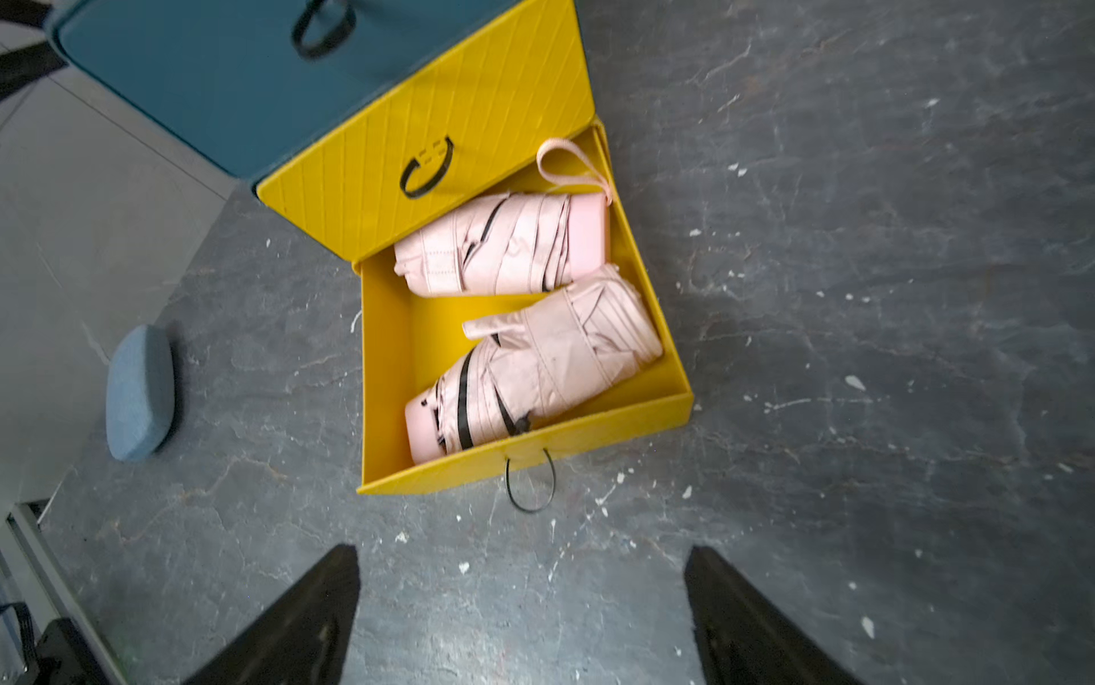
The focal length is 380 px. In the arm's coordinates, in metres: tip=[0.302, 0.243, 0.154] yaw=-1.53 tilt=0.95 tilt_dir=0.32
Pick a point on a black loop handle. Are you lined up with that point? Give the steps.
Black loop handle: pixel (416, 193)
Spot straight below the gripper: (619, 546)
Offset right in the image: about -0.071 m
Offset up in the image: about 0.155 m
Image right, in the arm's axes = (cos(yaw), sin(yaw)) = (cos(-1.53), sin(-1.53)) = (0.041, -0.999)
Image up, in the arm's axes = (-sin(yaw), cos(yaw)) = (0.999, 0.041)
Move = offset right * image right + offset up * image up = -0.071 * (0.041, -0.999) + 0.155 * (0.999, 0.041) = (0.152, 0.077) m
New position = tip + move = (0.302, 0.243) + (0.152, 0.077) = (0.454, 0.320) m
Length of the move = sqrt(0.152^2 + 0.077^2) = 0.170 m
Lined up (within 0.02 m)? 0.170 >= 0.02, so no
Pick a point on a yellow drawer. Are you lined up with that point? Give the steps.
Yellow drawer: pixel (499, 96)
Spot straight below the gripper: (619, 546)
Offset right in the image: about -0.023 m
Offset up in the image: about 0.198 m
Image right, in the arm's axes = (cos(yaw), sin(yaw)) = (cos(-1.53), sin(-1.53)) = (0.041, -0.999)
Image up, in the arm's axes = (-sin(yaw), cos(yaw)) = (0.999, 0.041)
Move = offset right * image right + offset up * image up = -0.023 * (0.041, -0.999) + 0.198 * (0.999, 0.041) = (0.197, 0.031) m
New position = tip + move = (0.302, 0.243) + (0.197, 0.031) = (0.499, 0.274) m
Length of the move = sqrt(0.197^2 + 0.031^2) = 0.199 m
Lined up (within 0.02 m)? 0.199 >= 0.02, so no
